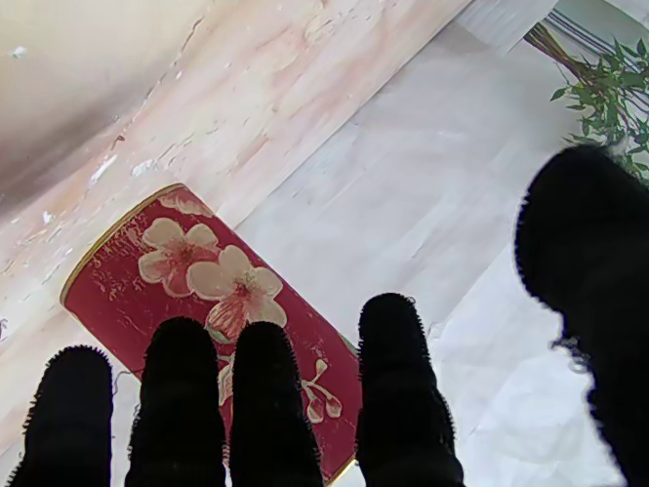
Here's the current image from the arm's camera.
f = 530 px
Question: Looking at this photo, would you say point <367, 211> is nearer to the camera than point <232, 292>?
(A) Yes
(B) No
Answer: B

Question: How far off is point <227, 189> from whoever took this picture?
(A) 29.0 centimeters
(B) 42.1 centimeters
(C) 88.5 centimeters
(D) 61.1 centimeters
Answer: B

Question: Point <128, 164>: more than 50 centimeters from the lens or not?
(A) No
(B) Yes
Answer: A

Question: Which is at a greater distance from the camera, point <640, 172> or point <385, 26>?
(A) point <385, 26>
(B) point <640, 172>
Answer: B

Question: distance from camera to point <539, 138>?
(A) 55.7 centimeters
(B) 79.1 centimeters
(C) 112.2 centimeters
(D) 39.2 centimeters
Answer: B

